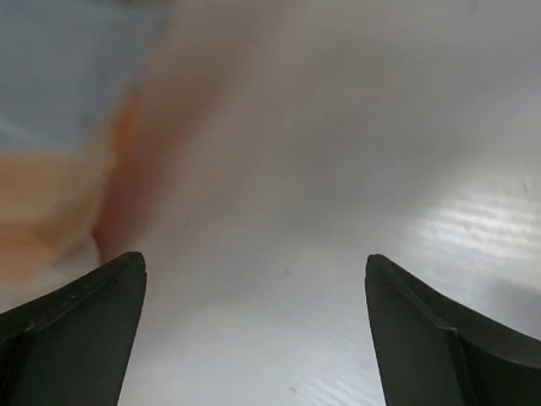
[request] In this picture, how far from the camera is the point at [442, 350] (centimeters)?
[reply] About 8.2 centimeters.
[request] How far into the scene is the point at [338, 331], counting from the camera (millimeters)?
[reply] About 232 millimeters.
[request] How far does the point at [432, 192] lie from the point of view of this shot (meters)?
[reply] About 0.209 meters.
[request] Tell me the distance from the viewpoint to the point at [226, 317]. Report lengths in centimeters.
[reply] About 28.2 centimeters.
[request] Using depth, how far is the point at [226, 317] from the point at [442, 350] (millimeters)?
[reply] About 212 millimeters.
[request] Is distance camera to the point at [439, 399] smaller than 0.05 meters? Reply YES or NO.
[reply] NO.
